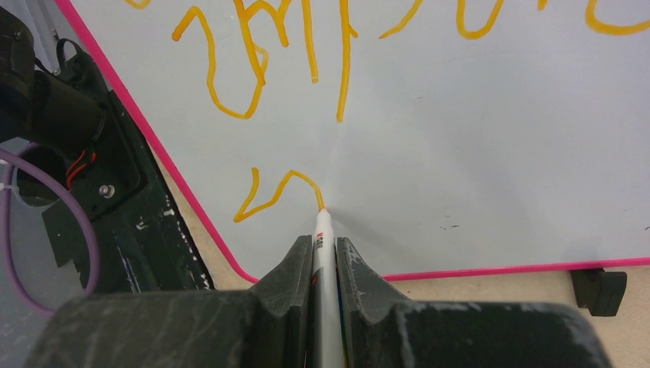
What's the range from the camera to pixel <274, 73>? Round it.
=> 0.15 m
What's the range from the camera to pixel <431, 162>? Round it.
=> 0.17 m
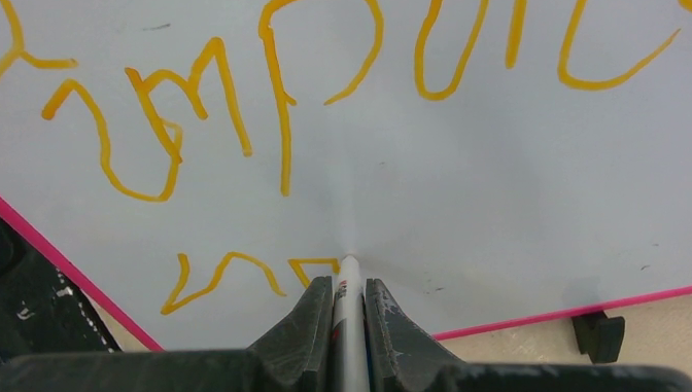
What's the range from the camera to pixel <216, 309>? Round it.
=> 0.21 m
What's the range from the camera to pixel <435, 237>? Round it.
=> 0.18 m
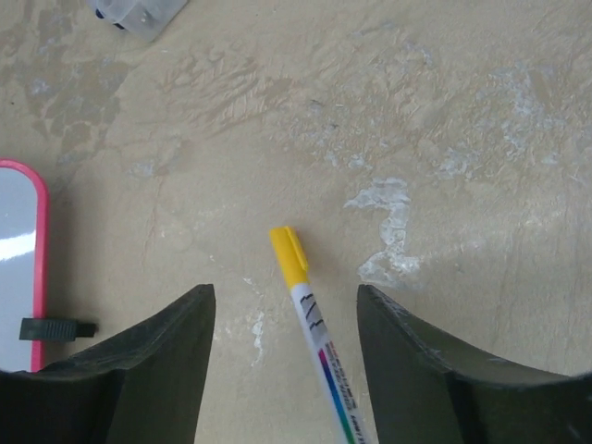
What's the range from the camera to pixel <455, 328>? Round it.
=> 0.19 m
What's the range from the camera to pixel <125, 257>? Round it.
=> 0.26 m
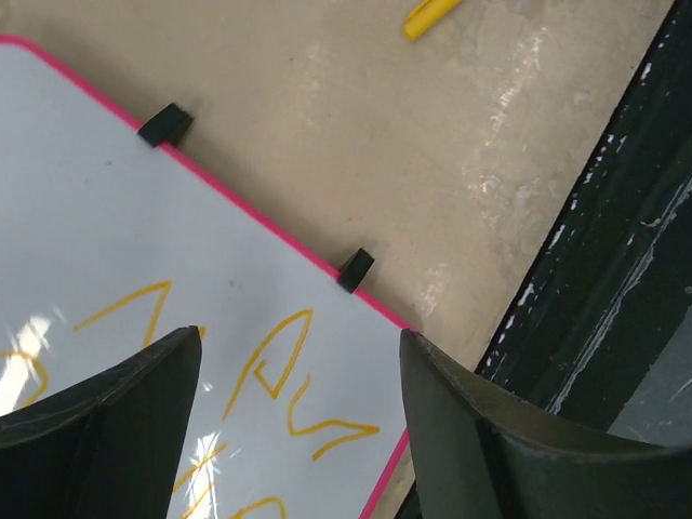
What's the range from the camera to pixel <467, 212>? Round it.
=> 0.32 m
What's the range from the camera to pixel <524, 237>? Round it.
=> 0.33 m
